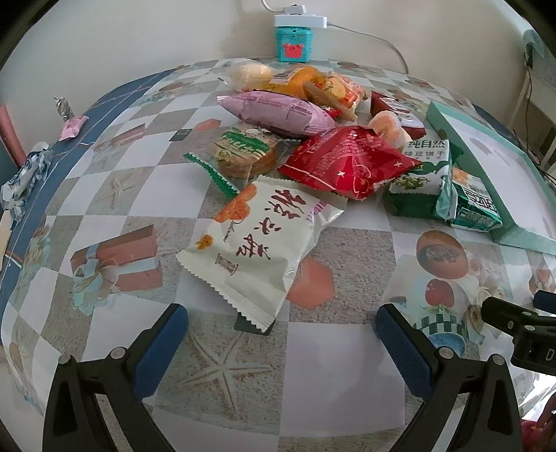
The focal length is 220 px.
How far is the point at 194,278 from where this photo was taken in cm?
12.2

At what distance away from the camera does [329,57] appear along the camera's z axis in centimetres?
43.4

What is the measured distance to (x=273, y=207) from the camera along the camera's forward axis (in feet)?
0.41

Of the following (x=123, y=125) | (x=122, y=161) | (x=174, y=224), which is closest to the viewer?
(x=174, y=224)

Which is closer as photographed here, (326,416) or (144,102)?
(326,416)

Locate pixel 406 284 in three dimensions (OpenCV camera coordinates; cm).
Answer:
(8.0, 3.5, 11.7)

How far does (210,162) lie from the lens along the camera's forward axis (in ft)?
0.60

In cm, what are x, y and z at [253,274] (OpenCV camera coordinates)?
(-1.2, 2.4, 10.8)

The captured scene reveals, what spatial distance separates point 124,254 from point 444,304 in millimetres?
223

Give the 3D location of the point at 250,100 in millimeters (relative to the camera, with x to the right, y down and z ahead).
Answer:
(-26, -115, 178)

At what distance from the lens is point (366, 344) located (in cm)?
9.8

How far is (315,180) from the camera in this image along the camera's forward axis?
0.410 feet

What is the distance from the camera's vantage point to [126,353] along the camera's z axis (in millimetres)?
58

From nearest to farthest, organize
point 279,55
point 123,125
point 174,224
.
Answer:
point 174,224 < point 123,125 < point 279,55

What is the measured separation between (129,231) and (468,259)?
0.27m

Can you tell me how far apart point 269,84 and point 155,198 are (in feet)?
0.59

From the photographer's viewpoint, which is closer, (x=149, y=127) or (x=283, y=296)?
(x=283, y=296)

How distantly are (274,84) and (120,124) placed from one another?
0.828 ft

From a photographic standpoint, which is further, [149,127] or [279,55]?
[279,55]

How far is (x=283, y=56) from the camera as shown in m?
0.39

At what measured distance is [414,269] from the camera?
0.12 metres

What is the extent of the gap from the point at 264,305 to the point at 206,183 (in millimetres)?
111

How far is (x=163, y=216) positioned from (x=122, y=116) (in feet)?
0.97
